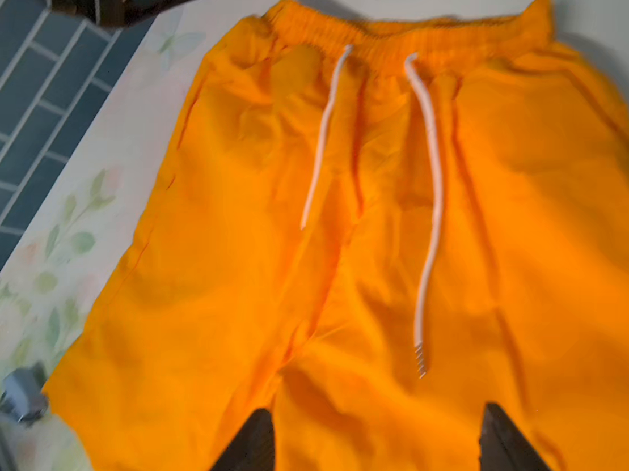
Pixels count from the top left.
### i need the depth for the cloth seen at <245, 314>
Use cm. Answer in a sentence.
It's roughly 34.9 cm from the lens.

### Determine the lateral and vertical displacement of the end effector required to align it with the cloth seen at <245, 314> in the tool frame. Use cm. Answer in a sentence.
The sideways and vertical offset from the gripper's axis to the cloth seen at <245, 314> is 10.9 cm to the left and 15.5 cm down.

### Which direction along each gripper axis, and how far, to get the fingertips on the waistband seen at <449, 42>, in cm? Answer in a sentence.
It needs 7.5 cm to the right, 5.2 cm up and 29.6 cm forward.

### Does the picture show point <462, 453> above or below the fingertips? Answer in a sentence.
In the picture, point <462, 453> is below the fingertips.

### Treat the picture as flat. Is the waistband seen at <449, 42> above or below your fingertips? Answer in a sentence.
In the picture, the waistband seen at <449, 42> is above the fingertips.

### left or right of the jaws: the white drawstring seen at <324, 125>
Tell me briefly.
Hmm, left.

